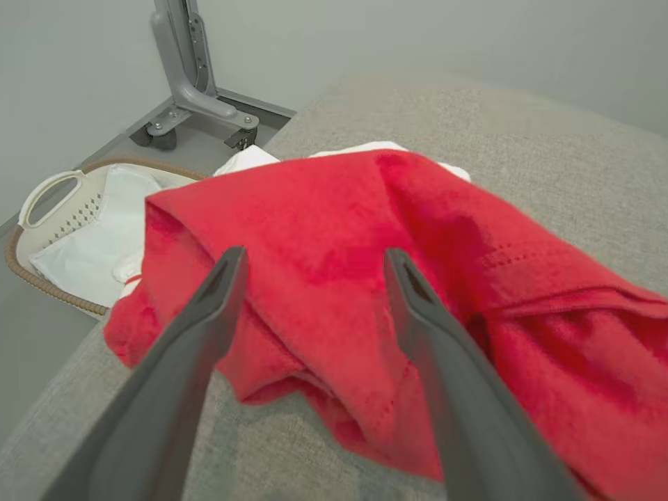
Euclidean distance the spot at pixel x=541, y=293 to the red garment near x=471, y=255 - 2.5 cm
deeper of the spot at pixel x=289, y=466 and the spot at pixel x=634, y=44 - The spot at pixel x=634, y=44
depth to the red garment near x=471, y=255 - 12.7 cm
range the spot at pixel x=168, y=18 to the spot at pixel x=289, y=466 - 75.2 cm
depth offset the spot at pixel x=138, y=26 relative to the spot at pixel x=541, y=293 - 43.8 cm
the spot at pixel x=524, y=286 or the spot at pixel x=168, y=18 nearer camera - The spot at pixel x=524, y=286
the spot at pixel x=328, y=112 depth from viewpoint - 32.5 cm
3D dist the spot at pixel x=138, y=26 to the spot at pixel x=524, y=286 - 72.3 cm
